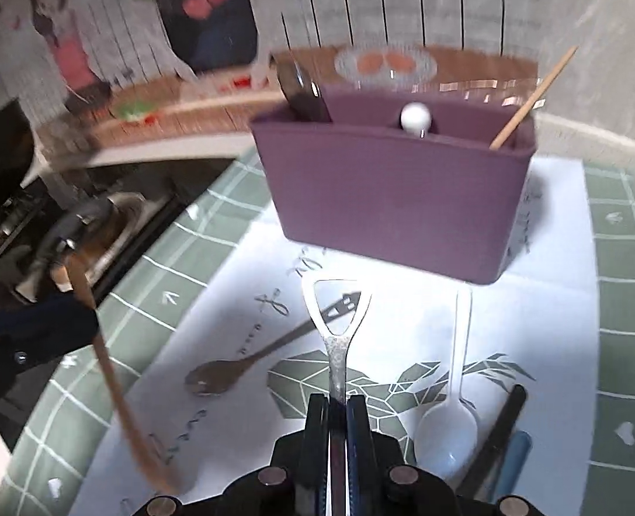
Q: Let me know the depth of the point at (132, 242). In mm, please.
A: 347 mm
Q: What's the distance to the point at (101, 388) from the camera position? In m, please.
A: 0.225 m
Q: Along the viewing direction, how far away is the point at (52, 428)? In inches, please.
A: 7.8 in
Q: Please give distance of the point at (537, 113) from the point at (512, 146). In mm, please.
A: 167 mm
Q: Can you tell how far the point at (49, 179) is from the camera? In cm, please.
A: 68.9 cm
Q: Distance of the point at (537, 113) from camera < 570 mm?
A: yes
